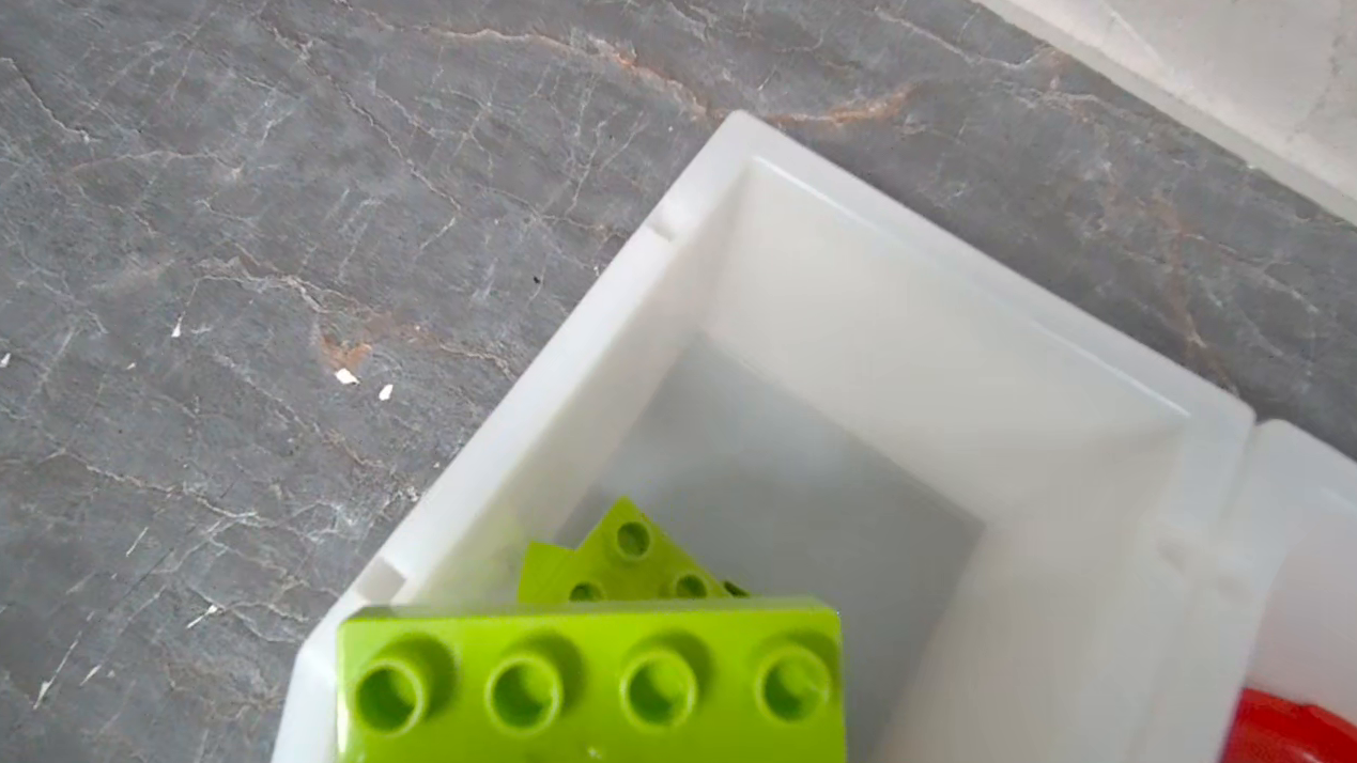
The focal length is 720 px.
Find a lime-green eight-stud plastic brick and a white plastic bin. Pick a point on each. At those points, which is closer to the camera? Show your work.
Lime-green eight-stud plastic brick: at (595, 734), depth ≈ 7.8 cm
White plastic bin: at (976, 347), depth ≈ 16.1 cm
Depths: 7.8 < 16.1
Answer: lime-green eight-stud plastic brick
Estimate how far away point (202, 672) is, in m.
0.196
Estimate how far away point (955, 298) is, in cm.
15.5
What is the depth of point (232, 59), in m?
0.274
